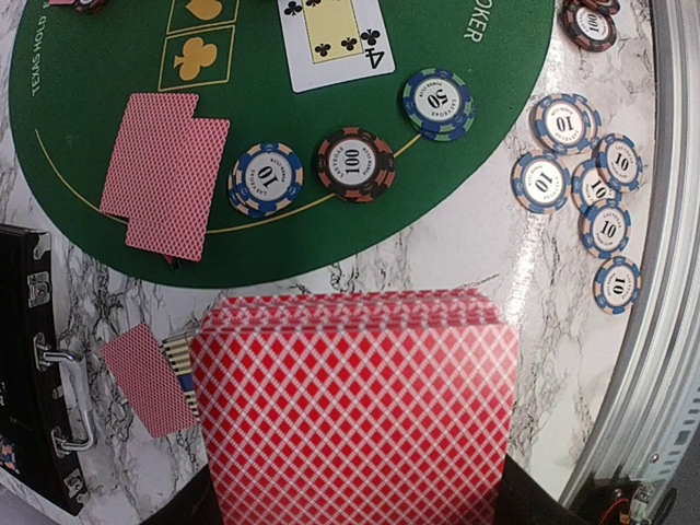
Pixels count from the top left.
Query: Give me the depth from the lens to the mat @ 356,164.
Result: about 199 millimeters
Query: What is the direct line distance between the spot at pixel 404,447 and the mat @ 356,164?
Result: about 162 millimeters
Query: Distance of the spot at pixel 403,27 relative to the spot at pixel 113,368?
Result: about 327 millimeters
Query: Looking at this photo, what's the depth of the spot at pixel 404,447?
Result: about 66 millimeters
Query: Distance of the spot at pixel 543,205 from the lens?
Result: about 202 millimeters
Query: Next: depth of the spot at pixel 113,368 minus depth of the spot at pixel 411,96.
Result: about 55 millimeters
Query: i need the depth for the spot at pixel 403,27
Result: about 193 millimeters
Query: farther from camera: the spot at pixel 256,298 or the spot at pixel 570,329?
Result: the spot at pixel 570,329
